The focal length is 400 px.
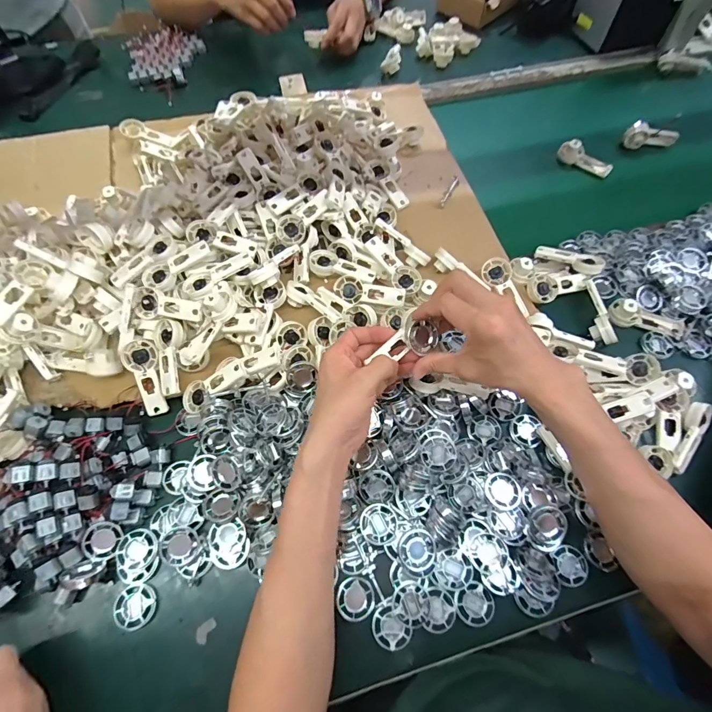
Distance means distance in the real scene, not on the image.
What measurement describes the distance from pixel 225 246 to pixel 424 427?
0.352 m

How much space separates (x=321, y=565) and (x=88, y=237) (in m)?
0.495

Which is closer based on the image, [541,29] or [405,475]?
[405,475]

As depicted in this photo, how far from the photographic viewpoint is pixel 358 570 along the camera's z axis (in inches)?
16.82

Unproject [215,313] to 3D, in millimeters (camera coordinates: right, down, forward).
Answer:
(-171, -52, 486)

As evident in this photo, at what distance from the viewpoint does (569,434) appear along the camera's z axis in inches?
14.95

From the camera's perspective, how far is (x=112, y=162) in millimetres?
689

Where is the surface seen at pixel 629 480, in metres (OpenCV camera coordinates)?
(0.251, 0.114, 0.369)

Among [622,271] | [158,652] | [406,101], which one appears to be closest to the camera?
[158,652]

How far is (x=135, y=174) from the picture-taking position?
26.58 inches

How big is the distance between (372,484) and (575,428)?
21.5 cm

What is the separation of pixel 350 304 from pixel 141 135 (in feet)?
1.665

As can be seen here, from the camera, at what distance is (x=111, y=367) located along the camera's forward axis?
49.4 centimetres

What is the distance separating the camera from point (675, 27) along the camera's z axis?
2.650 feet

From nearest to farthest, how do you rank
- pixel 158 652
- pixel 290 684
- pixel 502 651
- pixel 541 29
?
pixel 290 684 < pixel 158 652 < pixel 502 651 < pixel 541 29

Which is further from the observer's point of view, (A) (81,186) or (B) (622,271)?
(A) (81,186)

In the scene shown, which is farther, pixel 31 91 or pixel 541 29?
pixel 541 29

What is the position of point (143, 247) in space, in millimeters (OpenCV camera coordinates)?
(-283, -144, 533)

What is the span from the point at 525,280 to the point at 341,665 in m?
0.518

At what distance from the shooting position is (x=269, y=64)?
1.021 meters

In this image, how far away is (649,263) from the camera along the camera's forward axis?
0.590 m

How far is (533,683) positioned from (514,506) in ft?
0.517

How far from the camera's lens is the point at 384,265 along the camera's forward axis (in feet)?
1.755
